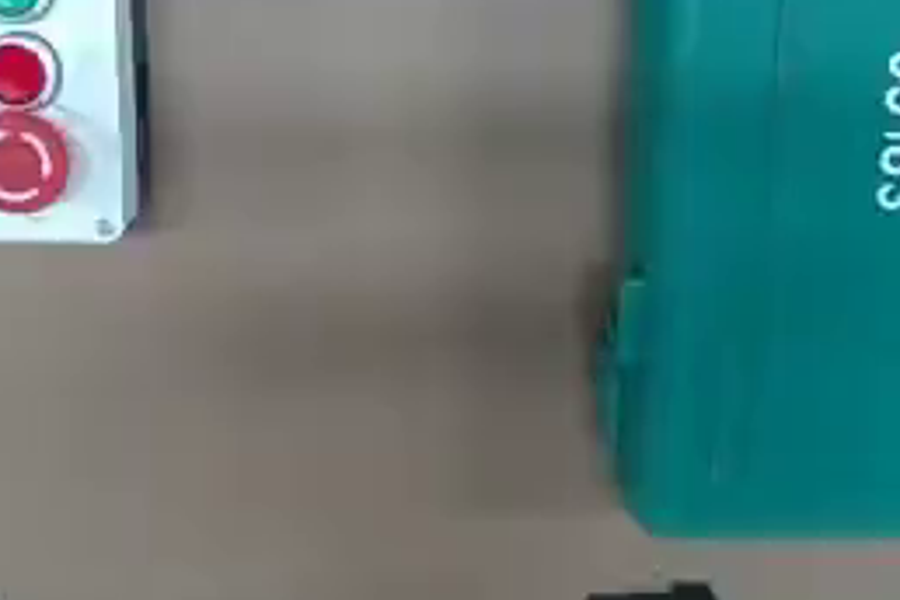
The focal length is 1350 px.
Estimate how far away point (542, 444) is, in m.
0.616
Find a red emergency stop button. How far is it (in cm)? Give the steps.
Position in the image: (19, 155)
Edges: (17, 109), (17, 211)
Size in the image = 211 - 109 = 102 px
True size ≈ 3.7 cm
Distance from the camera = focal length · true size / size in the image = 1350 · 3.7 / 102 = 49.0 cm
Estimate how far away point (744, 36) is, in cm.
49.9
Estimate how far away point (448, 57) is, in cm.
57.2
